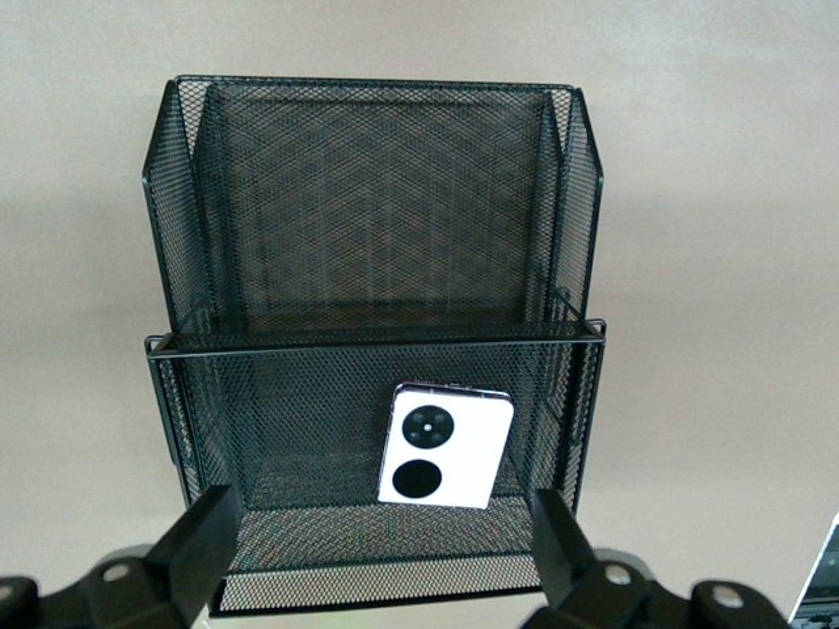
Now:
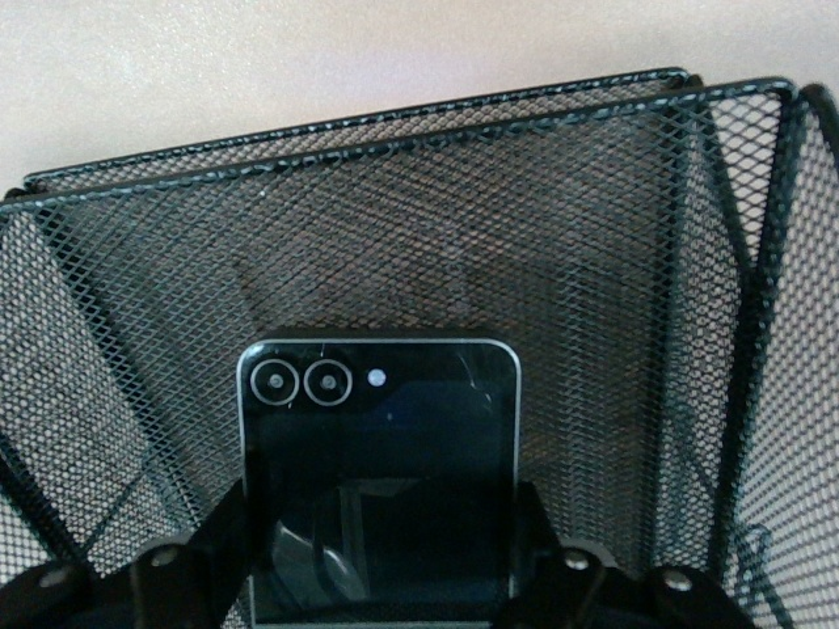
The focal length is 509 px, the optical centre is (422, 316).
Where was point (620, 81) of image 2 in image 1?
[519, 89]
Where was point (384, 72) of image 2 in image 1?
[416, 65]
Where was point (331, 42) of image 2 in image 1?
[393, 46]
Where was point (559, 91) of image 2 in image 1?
[492, 88]
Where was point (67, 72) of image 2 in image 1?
[256, 33]
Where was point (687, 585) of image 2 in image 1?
on the gripper
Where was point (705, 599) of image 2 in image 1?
on the gripper
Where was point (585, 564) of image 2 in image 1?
on the gripper
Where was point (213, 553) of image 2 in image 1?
on the gripper
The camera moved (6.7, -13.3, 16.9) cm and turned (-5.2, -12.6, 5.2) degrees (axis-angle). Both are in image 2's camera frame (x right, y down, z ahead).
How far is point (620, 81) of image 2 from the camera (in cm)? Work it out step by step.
In image 1: (519, 89)
Lens distortion: small
Corrected for the turn = (519, 89) rotated by (5.2, 12.6, -5.2) degrees = (624, -1)
Parallax in y = -1 - 81 = -82 px
Pixels from centre = -1 - 316 = -317 px
Depth = (focal length * move down - pixels from centre * move ahead) / parallax = (509 * (-13.3) - (-317) * 16.9) / (-82) = (-6769.7 - (-5357.3)) / (-82) = -1412.4 / (-82) = 17.2 cm
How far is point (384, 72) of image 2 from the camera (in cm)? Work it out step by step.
In image 1: (416, 65)
Lens distortion: small
Corrected for the turn = (416, 65) rotated by (5.2, 12.6, -5.2) degrees = (505, -4)
Parallax in x = 505 - 384 = 121 px
Pixels from centre = 505 - 422 = 83 px
Depth = (focal length * move right - pixels from centre * move ahead) / parallax = (509 * 6.7 - 83 * 16.9) / 121 = (3410.3 - 1402.7) / 121 = 2007.6 / 121 = 16.6 cm
